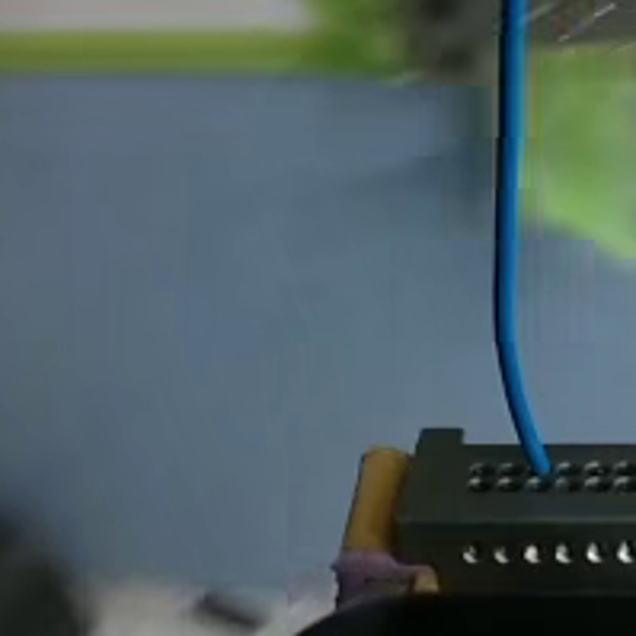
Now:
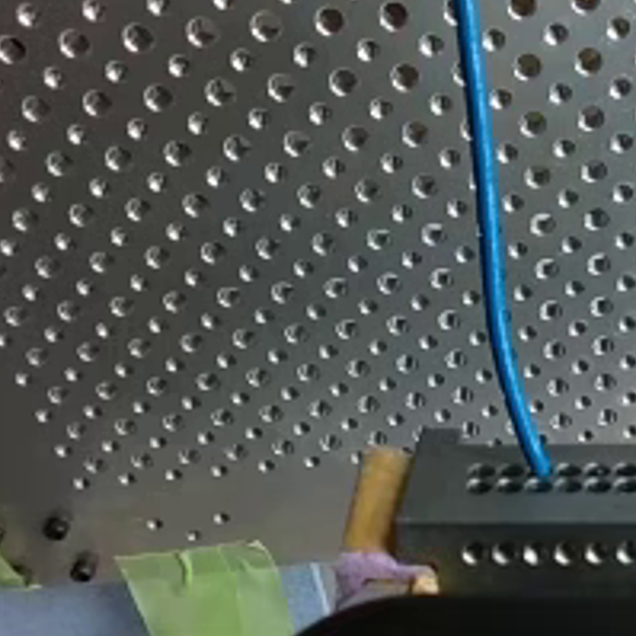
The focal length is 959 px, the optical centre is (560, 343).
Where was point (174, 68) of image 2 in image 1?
out of view
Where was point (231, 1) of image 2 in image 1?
out of view
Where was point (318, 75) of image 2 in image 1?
out of view
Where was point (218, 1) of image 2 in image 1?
out of view
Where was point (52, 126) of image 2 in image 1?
out of view
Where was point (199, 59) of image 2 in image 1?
out of view
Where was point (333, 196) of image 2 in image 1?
out of view
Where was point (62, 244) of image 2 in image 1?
out of view
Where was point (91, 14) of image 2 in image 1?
out of view
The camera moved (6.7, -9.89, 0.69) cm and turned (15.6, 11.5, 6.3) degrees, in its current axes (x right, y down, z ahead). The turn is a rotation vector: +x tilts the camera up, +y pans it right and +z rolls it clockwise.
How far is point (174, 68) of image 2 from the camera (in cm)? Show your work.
Match in image 1: out of view, so can't triangulate
Estimated depth ~ 31.1 cm
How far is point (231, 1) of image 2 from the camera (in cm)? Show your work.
Match in image 1: out of view, so can't triangulate
Estimated depth ~ 29.9 cm
